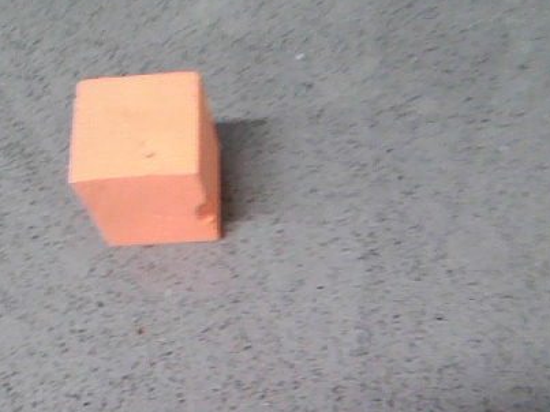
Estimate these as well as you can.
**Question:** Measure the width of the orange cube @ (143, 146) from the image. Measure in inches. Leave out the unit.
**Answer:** 3.0

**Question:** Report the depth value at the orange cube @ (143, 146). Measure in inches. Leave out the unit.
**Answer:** 12.2

